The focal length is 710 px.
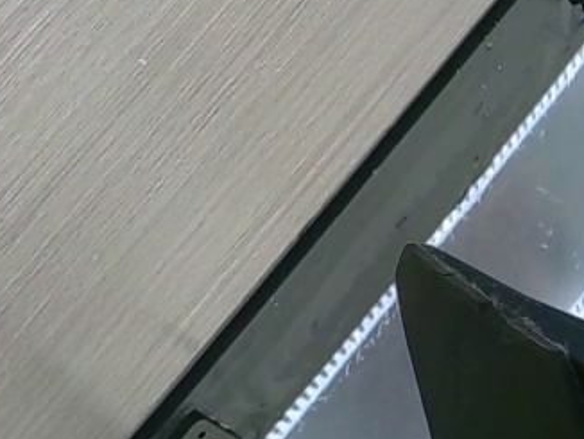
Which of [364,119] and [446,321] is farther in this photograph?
[364,119]

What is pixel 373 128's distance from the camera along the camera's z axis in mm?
450

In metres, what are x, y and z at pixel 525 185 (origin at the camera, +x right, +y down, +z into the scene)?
(0.198, -0.030, 0.626)

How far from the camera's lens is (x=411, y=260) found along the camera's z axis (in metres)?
0.145

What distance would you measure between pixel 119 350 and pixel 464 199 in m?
0.302

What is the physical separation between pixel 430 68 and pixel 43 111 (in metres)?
0.268

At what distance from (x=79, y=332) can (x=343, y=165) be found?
0.191 m

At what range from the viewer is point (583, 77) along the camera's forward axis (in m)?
0.612

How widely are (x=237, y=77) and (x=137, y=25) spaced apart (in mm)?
69

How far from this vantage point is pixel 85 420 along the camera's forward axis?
0.392 m

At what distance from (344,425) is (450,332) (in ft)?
1.635

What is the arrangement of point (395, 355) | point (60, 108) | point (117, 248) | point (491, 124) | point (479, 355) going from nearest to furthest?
point (479, 355) < point (60, 108) < point (117, 248) < point (491, 124) < point (395, 355)

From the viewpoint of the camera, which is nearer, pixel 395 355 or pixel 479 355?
pixel 479 355

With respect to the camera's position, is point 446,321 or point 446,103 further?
point 446,103

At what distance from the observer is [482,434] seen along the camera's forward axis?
0.113 m

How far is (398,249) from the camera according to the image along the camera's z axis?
531 mm

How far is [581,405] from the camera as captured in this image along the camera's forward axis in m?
0.086

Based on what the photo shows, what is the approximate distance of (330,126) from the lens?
42.2 cm

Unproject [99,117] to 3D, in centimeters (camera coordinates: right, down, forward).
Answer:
(-8.7, -4.6, 30.8)

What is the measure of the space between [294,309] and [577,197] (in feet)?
1.226

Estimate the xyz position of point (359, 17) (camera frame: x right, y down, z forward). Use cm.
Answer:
(3.7, -11.4, 39.5)

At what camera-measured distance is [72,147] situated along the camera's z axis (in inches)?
12.02

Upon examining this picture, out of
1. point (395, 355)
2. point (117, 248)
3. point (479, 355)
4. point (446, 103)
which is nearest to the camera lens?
point (479, 355)
